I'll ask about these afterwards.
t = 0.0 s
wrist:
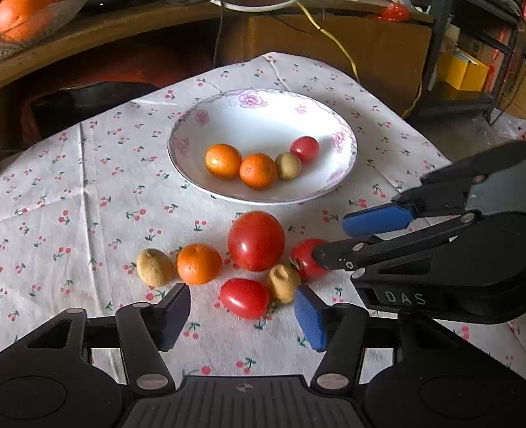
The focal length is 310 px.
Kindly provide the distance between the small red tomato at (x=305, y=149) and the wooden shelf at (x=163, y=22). 255 mm.
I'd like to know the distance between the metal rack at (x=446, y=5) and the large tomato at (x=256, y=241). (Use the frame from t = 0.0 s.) 716 mm.
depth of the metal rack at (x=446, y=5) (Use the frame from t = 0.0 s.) 486 mm.
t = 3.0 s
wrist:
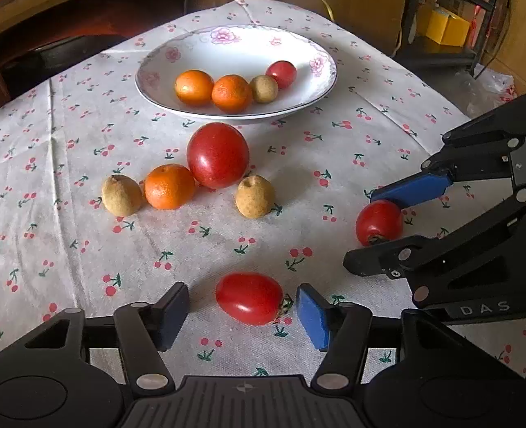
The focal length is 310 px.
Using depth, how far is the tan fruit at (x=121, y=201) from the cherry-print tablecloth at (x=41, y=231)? 76 mm.
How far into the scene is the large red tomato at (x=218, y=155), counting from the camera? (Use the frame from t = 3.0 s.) 180 mm.
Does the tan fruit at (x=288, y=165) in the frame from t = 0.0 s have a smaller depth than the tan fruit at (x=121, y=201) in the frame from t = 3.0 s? No.
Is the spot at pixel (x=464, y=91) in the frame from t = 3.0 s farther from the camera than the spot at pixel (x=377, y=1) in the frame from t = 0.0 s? Yes.
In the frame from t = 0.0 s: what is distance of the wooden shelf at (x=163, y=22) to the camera 327 mm.
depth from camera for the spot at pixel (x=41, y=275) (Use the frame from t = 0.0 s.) 210 mm.
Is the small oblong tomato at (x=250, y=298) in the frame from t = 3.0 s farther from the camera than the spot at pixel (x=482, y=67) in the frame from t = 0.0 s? No.
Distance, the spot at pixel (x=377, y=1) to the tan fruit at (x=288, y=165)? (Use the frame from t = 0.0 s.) 520 mm.
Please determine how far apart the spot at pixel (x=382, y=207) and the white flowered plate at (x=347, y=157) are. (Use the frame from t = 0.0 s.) 99 mm.
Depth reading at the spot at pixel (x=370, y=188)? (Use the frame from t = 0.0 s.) 292 mm.
